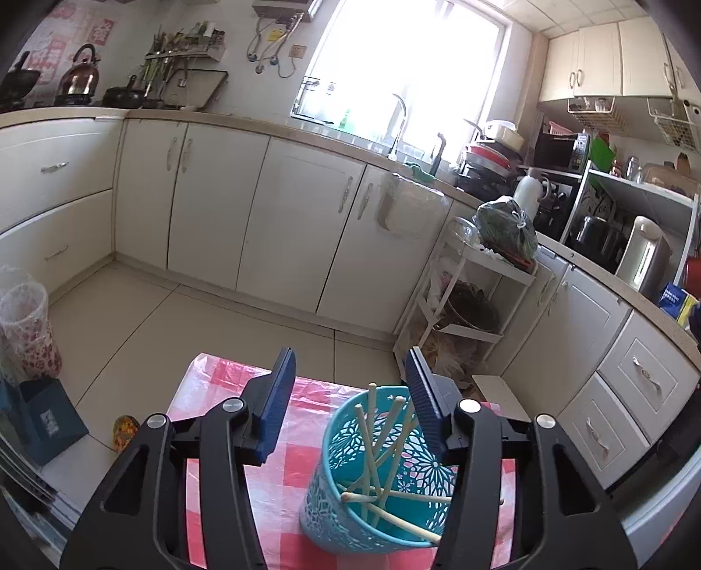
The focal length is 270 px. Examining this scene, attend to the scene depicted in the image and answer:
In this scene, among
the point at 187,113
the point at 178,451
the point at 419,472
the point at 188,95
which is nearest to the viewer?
the point at 178,451

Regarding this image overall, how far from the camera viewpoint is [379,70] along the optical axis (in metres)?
1.215

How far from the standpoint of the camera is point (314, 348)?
3.595ft

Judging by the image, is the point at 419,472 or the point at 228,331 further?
the point at 228,331

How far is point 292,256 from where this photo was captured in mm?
1058

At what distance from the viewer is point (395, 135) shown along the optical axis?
1.378 meters

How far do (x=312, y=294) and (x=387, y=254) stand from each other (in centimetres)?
36.0

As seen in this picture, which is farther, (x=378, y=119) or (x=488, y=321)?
(x=378, y=119)

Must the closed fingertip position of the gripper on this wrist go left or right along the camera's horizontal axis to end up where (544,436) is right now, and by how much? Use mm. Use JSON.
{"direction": "right", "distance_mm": 59}

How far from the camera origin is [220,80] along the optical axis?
1074 millimetres

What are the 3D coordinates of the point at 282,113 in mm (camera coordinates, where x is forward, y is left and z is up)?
(1254, 369, 955)

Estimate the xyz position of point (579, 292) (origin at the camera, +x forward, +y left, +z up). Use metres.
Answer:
(0.652, -0.774, -0.028)

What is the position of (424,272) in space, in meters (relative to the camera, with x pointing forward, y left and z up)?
(1.099, -0.320, 0.052)

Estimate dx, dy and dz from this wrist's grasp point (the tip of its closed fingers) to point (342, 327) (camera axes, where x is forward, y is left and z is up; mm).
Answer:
(1096, 28, -162)

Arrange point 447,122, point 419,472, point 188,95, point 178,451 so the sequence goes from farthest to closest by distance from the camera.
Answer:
point 447,122, point 188,95, point 419,472, point 178,451

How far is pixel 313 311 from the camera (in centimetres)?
117.9

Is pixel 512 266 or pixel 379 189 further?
pixel 379 189

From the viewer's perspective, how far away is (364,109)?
1.316 meters

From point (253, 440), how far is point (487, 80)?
2.027 metres

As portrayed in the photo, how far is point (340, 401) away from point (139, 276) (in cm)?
122.4

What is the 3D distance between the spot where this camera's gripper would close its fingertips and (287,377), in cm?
3.9

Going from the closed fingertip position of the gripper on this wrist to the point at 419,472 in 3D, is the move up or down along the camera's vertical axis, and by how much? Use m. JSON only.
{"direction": "down", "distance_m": 0.135}

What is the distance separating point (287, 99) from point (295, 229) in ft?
2.821

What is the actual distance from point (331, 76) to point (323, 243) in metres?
1.064

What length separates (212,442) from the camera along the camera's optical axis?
0.187 feet

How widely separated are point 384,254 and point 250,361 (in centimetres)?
65.9

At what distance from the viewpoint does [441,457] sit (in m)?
0.064
